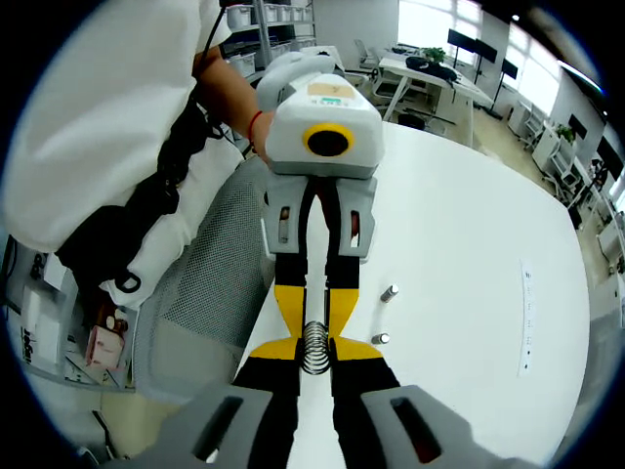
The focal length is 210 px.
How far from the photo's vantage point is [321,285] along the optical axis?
1.180 ft

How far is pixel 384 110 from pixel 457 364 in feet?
8.13

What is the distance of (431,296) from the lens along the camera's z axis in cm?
33.1

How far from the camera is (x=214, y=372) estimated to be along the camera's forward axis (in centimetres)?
27.0

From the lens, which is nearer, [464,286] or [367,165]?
[367,165]

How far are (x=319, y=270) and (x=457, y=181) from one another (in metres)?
0.47

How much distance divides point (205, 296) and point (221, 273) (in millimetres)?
50

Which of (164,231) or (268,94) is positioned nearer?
(268,94)

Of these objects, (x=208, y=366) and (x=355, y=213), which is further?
(x=208, y=366)

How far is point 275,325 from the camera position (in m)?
0.33

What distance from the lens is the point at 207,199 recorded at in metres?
0.25

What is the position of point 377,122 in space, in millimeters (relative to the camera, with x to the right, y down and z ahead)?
(34, -66, 96)

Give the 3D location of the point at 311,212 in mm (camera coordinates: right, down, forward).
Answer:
(-11, -64, 442)

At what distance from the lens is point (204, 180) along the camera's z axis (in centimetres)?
22.9

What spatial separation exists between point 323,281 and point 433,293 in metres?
0.21

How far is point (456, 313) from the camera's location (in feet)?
1.01

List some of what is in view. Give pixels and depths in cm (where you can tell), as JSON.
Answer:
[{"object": "spring", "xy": [314, 346], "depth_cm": 10.8}, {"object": "grey mesh chair", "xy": [210, 284]}]

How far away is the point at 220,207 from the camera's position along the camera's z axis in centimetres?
31.4
